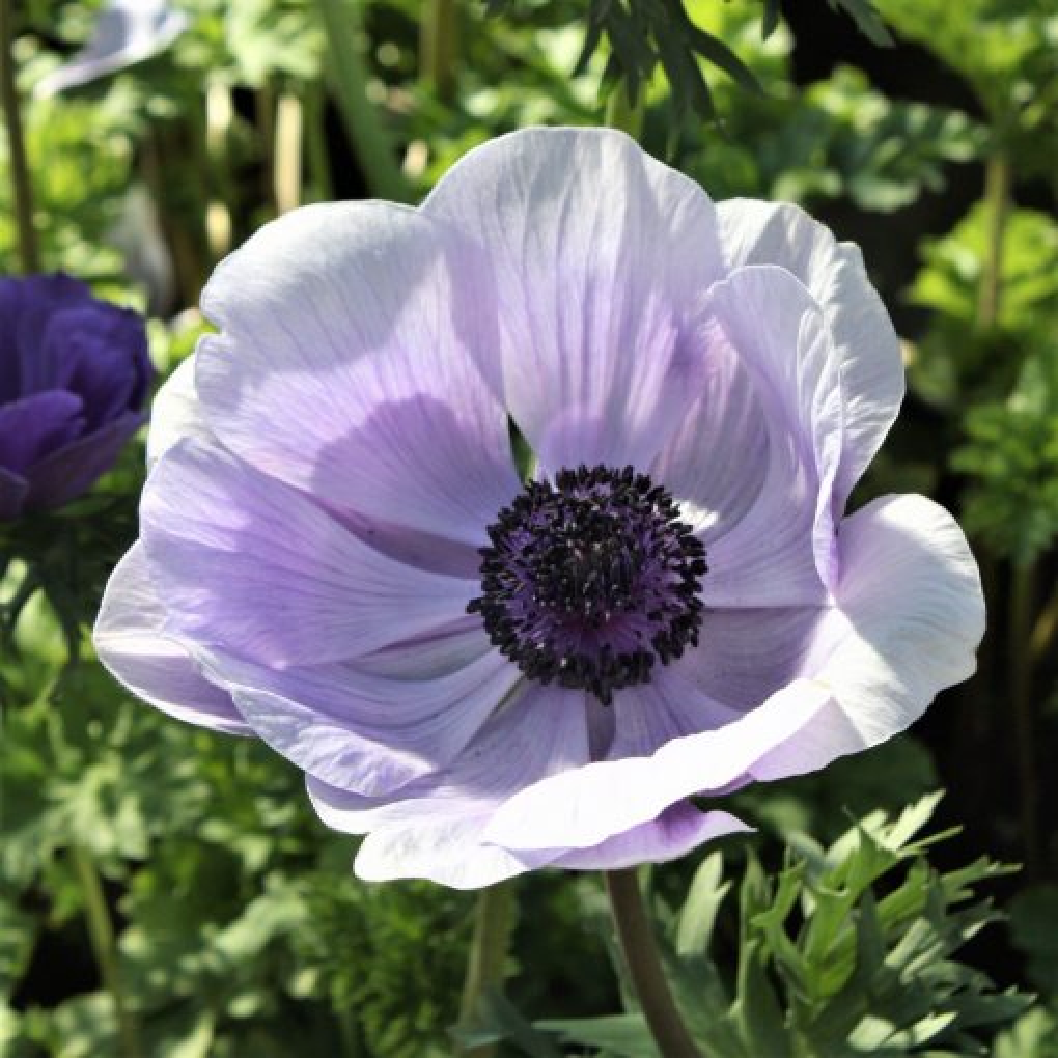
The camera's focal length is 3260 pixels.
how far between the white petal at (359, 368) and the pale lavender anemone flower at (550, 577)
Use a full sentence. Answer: The distance from the white petal at (359, 368) to the pale lavender anemone flower at (550, 577) is 1.2 inches.
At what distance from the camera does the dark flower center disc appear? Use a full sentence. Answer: In camera coordinates, the dark flower center disc has a depth of 11.7 inches.
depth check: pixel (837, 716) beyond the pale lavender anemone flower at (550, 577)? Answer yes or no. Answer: no
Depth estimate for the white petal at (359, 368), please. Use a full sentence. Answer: In this image, the depth of the white petal at (359, 368) is roughly 11.1 inches.
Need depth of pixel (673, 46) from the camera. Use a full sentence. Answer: In this image, the depth of pixel (673, 46) is roughly 11.7 inches.
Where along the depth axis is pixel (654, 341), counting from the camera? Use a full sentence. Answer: The range from the camera to pixel (654, 341) is 11.3 inches.
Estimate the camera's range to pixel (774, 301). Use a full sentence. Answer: The camera depth at pixel (774, 301) is 10.3 inches.
